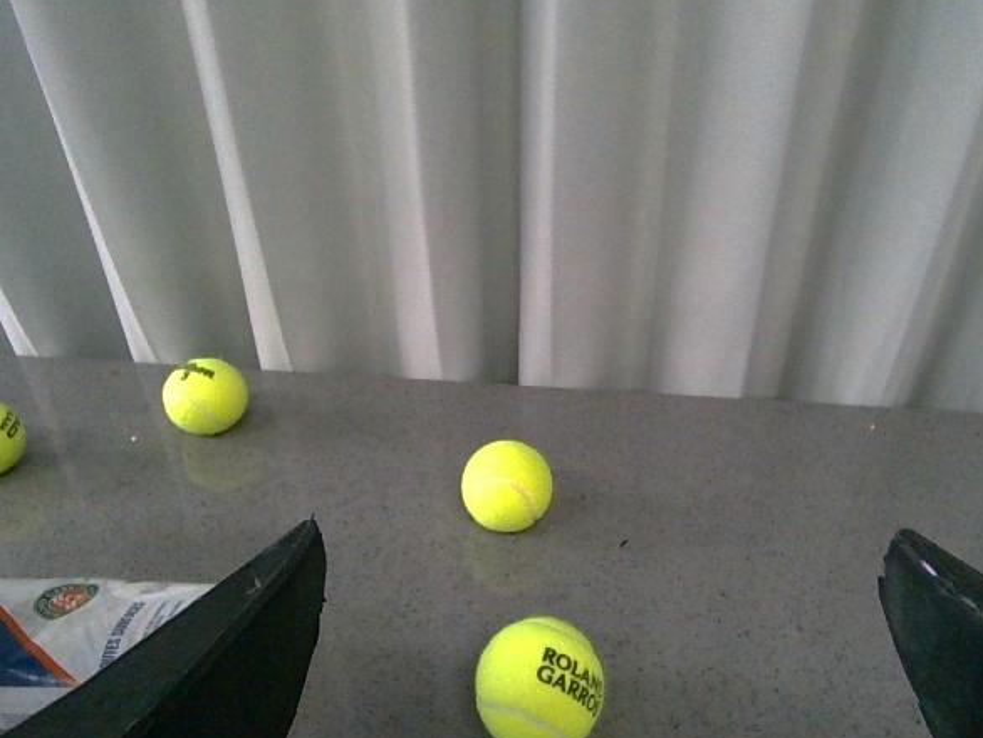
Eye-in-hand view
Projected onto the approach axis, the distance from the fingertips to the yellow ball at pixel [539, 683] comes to 14cm.
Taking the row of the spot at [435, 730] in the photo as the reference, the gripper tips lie above it.
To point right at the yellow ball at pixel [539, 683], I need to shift 1cm to the left and 22cm down.
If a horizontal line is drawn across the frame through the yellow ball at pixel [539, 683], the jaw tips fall above it.
